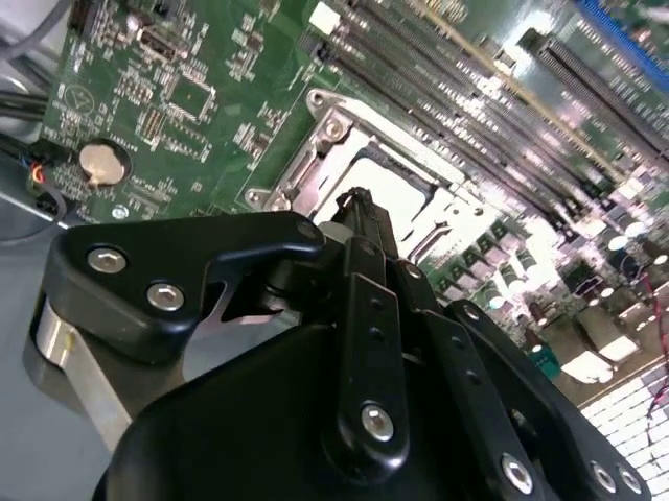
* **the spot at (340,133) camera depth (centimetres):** 17.8
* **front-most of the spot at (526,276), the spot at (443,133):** spot at (443,133)
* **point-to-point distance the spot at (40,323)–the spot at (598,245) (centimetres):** 23.9
